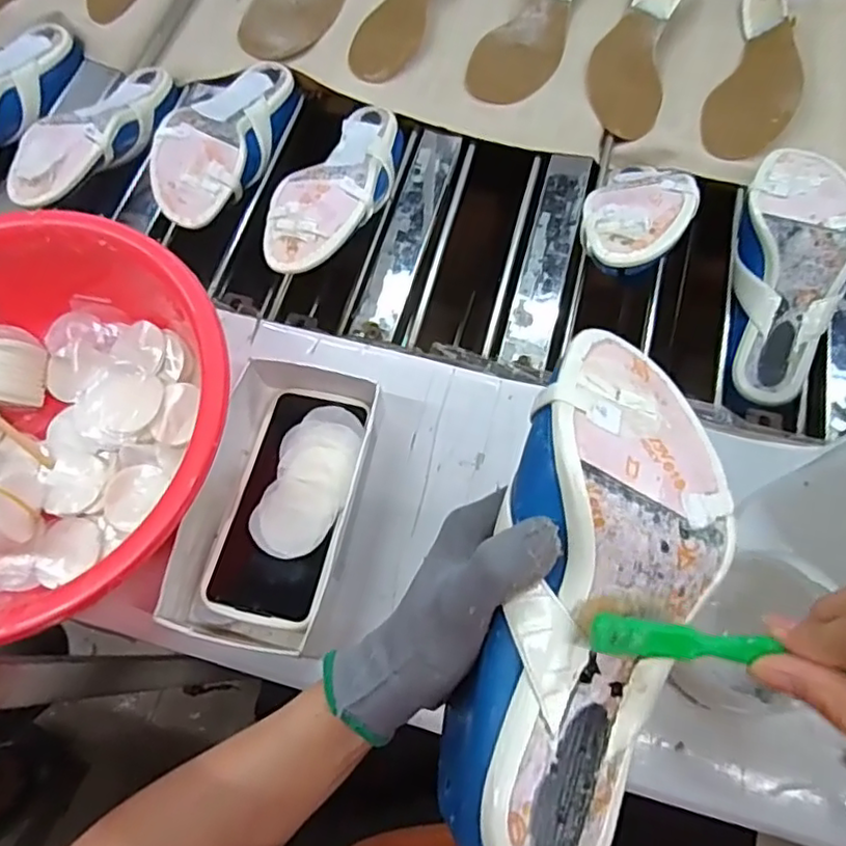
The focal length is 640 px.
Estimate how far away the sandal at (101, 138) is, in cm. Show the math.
Endpoints: (5, 186), (175, 88)
Real size ≈ 19.3 cm
Size in pixels = √((175 - 5)² + (186 - 88)²) = 196 px
Distance = focal length × real size / size in pixels = 640 × 19.3 / 196 = 63.0 cm
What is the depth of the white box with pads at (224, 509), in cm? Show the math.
Endpoints: (316, 368), (225, 642)
Real size ≈ 20.5 cm
Size in pixels = √((316 - 225)² + (642 - 368)²) = 289 px
Distance = focal length × real size / size in pixels = 640 × 20.5 / 289 = 45.4 cm
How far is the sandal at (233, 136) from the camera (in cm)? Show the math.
Endpoints: (155, 200), (293, 75)
Real size ≈ 18.2 cm
Size in pixels = √((293 - 155)² + (200 - 75)²) = 186 px
Distance = focal length × real size / size in pixels = 640 × 18.2 / 186 = 62.6 cm
